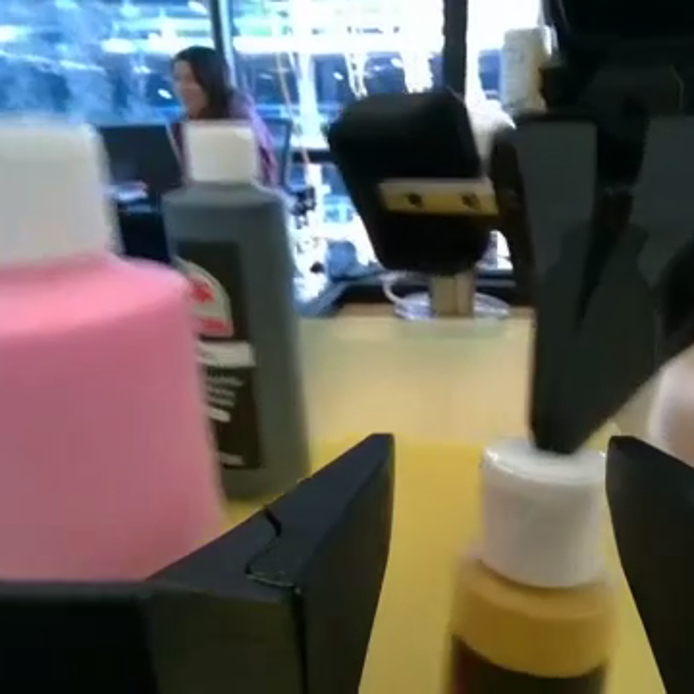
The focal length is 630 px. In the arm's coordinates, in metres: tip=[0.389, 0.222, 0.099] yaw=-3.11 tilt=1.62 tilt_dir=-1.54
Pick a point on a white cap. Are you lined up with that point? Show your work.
White cap: pixel (542, 531)
Spot straight below the gripper: (498, 480)
Error right in the image: about 0.007 m
Error up in the image: about -0.005 m
Image right, in the arm's axes = (cos(yaw), sin(yaw)) = (cos(-3.11), sin(-3.11)) = (-1.000, -0.032)
Image up, in the arm's axes = (-sin(yaw), cos(yaw)) = (0.032, -1.000)
Move = error right * image right + error up * image up = 0.007 * (-1.000, -0.032) + (-0.005) * (0.032, -1.000) = (-0.007, 0.005) m
Target = tip + move = (0.389, 0.222) + (-0.007, 0.005) = (0.382, 0.227) m
Length of the move = sqrt((-0.007)^2 + 0.005^2) = 0.009 m
Lined up (within 0.02 m)? 0.009 < 0.02, so yes
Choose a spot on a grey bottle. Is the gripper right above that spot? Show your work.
Grey bottle: pixel (247, 319)
Spot straight below the gripper: (498, 480)
Error right in the image: about -0.092 m
Error up in the image: about 0.153 m
Image right, in the arm's axes = (cos(yaw), sin(yaw)) = (cos(-3.11), sin(-3.11)) = (-1.000, -0.032)
Image up, in the arm's axes = (-sin(yaw), cos(yaw)) = (0.032, -1.000)
Move = error right * image right + error up * image up = -0.092 * (-1.000, -0.032) + 0.153 * (0.032, -1.000) = (0.097, -0.150) m
Target = tip + move = (0.389, 0.222) + (0.097, -0.150) = (0.486, 0.072) m
Length of the move = sqrt(0.097^2 + (-0.150)^2) = 0.179 m
Lined up (within 0.02 m)? 0.179 >= 0.02, so no
